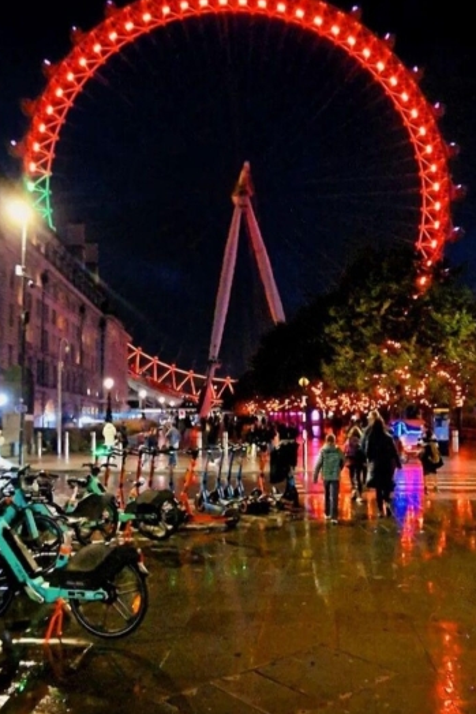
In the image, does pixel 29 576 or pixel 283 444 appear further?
pixel 283 444

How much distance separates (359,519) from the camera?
13465mm

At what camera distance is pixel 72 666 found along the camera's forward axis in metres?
5.52

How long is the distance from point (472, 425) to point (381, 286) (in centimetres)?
4129

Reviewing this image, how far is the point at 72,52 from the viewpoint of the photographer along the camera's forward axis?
4142 centimetres

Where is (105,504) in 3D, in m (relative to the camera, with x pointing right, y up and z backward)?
(-1.95, -2.18, -10.46)

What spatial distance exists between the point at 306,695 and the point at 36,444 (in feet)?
119

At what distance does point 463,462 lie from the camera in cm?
2932

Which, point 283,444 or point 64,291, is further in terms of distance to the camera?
point 64,291

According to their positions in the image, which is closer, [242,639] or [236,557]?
[242,639]

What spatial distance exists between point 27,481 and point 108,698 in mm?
6418

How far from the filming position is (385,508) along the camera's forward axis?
47.1 ft

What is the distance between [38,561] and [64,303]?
67848 mm

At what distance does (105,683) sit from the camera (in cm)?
518

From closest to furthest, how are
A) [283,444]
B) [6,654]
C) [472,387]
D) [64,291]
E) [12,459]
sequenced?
[6,654] < [283,444] < [12,459] < [472,387] < [64,291]

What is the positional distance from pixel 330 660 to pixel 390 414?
44.7m

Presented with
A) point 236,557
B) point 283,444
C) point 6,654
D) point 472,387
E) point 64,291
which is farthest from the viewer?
point 64,291

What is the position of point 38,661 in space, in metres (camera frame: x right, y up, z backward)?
(-1.62, -2.47, -5.66)

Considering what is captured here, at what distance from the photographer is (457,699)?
4.93m

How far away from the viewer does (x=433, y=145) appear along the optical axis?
43285 mm

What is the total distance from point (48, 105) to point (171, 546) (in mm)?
36594

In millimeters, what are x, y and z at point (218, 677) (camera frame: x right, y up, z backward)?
(-143, -2430, -5310)

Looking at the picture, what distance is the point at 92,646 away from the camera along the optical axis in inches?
238
